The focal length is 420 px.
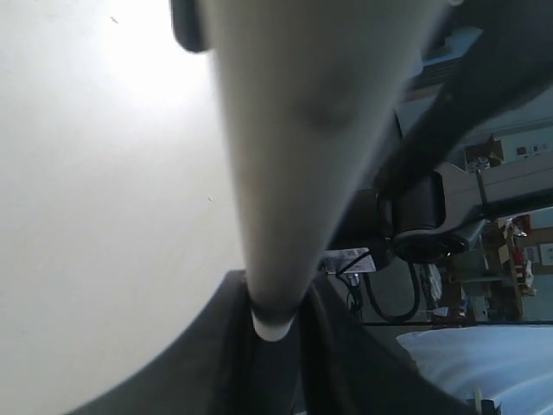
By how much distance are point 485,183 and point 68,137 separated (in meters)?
0.37

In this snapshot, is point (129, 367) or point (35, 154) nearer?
point (35, 154)

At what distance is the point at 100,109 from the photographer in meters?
0.29

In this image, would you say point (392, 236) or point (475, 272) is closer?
point (392, 236)

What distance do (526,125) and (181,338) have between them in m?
5.19

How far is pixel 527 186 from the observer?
0.40m

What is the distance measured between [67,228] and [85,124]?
6.9 cm

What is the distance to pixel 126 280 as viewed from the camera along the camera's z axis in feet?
0.93

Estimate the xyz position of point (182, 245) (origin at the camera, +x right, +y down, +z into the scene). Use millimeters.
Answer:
(-73, 46, 337)

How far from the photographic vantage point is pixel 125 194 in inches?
11.58

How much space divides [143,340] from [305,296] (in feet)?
0.73

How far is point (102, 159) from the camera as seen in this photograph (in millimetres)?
281

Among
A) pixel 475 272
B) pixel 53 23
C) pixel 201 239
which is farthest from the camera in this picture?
pixel 475 272

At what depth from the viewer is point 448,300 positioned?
435.8 centimetres

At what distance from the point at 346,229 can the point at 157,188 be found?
23.1cm

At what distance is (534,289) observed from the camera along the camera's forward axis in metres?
4.15

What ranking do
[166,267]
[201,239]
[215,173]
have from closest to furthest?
[166,267] → [201,239] → [215,173]

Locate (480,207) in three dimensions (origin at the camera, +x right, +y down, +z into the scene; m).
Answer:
(0.198, 0.018, 0.413)

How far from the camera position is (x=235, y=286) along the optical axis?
0.10 m

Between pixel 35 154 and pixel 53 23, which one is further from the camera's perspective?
pixel 53 23

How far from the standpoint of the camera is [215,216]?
1.254ft

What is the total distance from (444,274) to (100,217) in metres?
4.67

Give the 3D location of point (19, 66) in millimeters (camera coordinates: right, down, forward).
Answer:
(-143, -68, 241)
